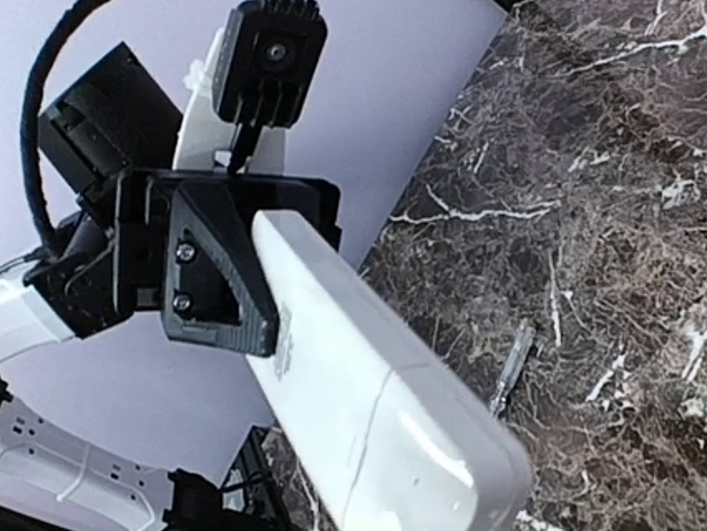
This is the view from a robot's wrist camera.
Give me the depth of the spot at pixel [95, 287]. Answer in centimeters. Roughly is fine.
31 cm
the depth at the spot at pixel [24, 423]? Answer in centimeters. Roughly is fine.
44 cm
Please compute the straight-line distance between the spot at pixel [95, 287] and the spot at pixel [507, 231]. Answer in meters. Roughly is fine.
0.35 m
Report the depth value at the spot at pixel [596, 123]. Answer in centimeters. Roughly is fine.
46 cm
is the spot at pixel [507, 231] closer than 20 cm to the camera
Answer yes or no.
no
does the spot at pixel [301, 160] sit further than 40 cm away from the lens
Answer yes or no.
yes
